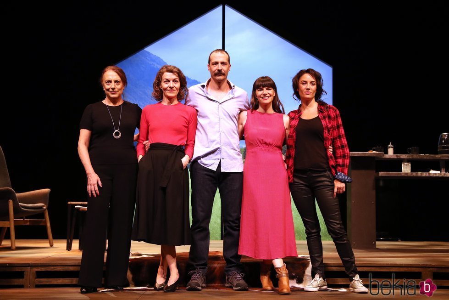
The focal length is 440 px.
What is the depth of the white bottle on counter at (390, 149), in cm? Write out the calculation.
Edge pixels: (390, 141), (390, 155)
Physical span ≈ 16.1 cm
Span in the image = 155 - 141 = 14 px
Depth = focal length × physical span / span in the image = 440 × 16.1 / 14 = 506.0 cm
